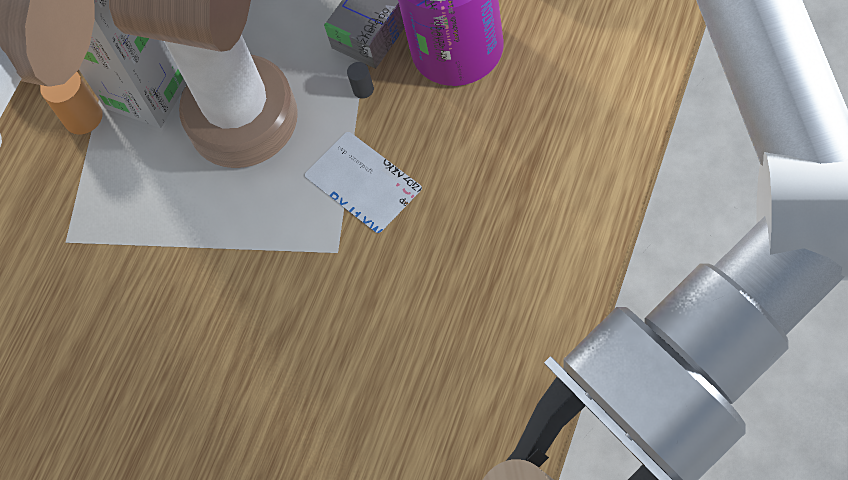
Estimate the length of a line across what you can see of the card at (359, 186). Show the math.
Physical span: about 5.2 cm
Edge pixels: (344, 206), (382, 157)
Span in pixels = sqrt((382 - 344)^2 + (206 - 157)^2) = 62 px
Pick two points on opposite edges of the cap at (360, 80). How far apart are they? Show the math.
Physical span: about 3.1 cm
Edge pixels: (355, 63), (366, 97)
Span in pixels = sqrt((366 - 355)^2 + (97 - 63)^2) = 36 px
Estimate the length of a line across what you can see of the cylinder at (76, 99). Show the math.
Physical span: about 3.4 cm
Edge pixels: (56, 114), (90, 91)
Span in pixels = sqrt((90 - 56)^2 + (114 - 91)^2) = 41 px
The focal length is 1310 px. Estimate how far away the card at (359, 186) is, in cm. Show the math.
Depth = focal length * physical span / span in pixels = 1310 * 5.2 / 62 = 109.9 cm
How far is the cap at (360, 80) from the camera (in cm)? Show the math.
Depth = focal length * physical span / span in pixels = 1310 * 3.1 / 36 = 112.8 cm
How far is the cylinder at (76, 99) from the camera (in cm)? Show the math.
Depth = focal length * physical span / span in pixels = 1310 * 3.4 / 41 = 108.6 cm
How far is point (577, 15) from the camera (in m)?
1.112
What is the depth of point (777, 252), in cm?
71.5
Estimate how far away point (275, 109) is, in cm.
106.7
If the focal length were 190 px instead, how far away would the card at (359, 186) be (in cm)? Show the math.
Depth = focal length * physical span / span in pixels = 190 * 5.2 / 62 = 15.9 cm
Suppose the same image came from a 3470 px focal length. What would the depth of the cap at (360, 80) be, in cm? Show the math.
Depth = focal length * physical span / span in pixels = 3470 * 3.1 / 36 = 298.8 cm
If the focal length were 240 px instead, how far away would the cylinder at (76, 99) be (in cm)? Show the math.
Depth = focal length * physical span / span in pixels = 240 * 3.4 / 41 = 19.9 cm
